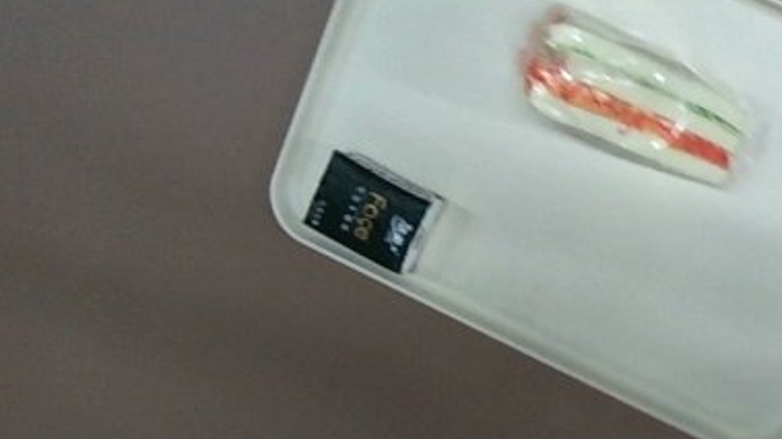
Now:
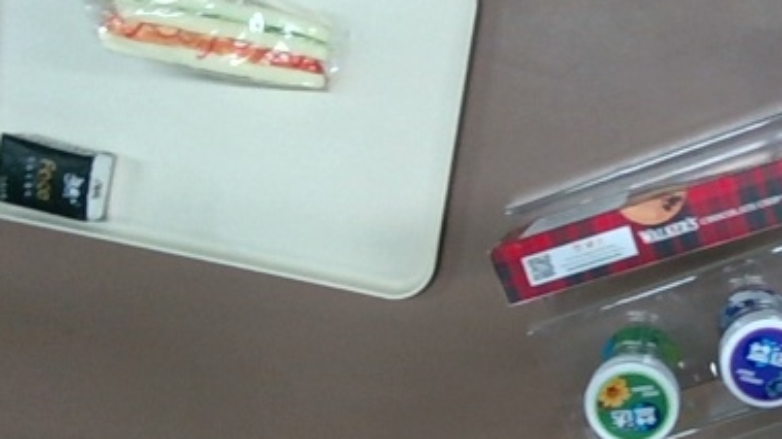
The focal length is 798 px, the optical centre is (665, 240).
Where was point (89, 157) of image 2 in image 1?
[425, 201]
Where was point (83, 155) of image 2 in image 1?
[418, 197]
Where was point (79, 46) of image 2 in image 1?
[442, 66]
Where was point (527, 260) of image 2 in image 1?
out of view
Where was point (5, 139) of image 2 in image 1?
[336, 157]
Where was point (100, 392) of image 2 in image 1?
out of view
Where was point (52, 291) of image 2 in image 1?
[327, 334]
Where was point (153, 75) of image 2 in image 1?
[519, 119]
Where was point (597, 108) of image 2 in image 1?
out of view
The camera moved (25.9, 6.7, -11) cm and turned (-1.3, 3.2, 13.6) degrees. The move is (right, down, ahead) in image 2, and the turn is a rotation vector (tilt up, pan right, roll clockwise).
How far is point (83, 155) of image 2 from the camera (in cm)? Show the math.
Same point in image 1: (418, 197)
Lens distortion: too large to triangulate
Depth ≈ 60.0 cm
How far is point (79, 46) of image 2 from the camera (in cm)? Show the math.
Same point in image 1: (442, 66)
Lens distortion: too large to triangulate
Depth ≈ 61.2 cm
